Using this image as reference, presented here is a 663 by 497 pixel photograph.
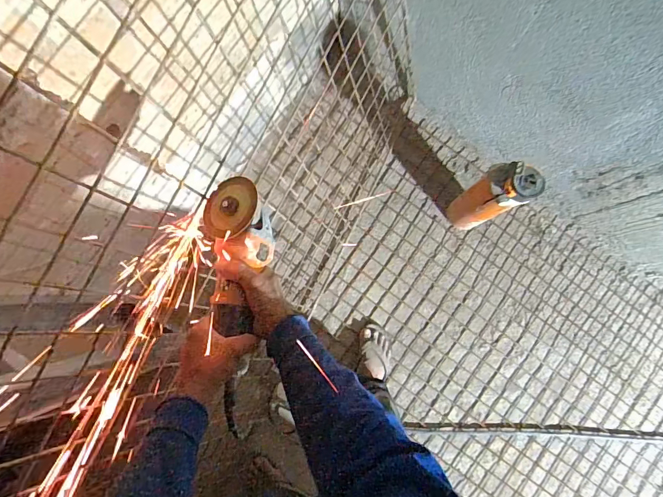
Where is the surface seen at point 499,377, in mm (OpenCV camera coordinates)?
(548, 420, 1221)

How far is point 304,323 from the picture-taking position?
538 mm

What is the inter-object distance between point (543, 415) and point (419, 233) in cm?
72.3

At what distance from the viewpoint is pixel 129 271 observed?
0.593 metres

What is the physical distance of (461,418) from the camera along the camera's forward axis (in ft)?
3.993

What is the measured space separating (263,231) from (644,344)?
135.1cm

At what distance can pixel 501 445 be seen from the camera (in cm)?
119.6

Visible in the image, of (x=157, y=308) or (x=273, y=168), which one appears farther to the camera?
(x=273, y=168)

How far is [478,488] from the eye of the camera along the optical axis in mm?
1184

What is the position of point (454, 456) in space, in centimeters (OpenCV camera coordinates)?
(39.7, 66.9, 120.5)

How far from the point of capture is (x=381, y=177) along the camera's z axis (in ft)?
4.203

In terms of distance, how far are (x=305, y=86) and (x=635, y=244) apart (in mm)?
1132

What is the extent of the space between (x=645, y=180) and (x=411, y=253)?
2.095 ft

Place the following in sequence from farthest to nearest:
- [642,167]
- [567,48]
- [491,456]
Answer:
[491,456] > [642,167] > [567,48]

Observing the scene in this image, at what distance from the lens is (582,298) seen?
125.0 cm

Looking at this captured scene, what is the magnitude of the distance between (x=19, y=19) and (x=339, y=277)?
0.942 m

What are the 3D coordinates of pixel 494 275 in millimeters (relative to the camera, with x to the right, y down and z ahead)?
(538, 93, 1254)

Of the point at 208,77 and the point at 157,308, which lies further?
the point at 208,77

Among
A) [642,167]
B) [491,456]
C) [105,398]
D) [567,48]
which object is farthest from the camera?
[491,456]

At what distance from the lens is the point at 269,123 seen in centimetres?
130.7

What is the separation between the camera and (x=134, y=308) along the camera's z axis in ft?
1.892

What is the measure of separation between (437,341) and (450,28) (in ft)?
2.897
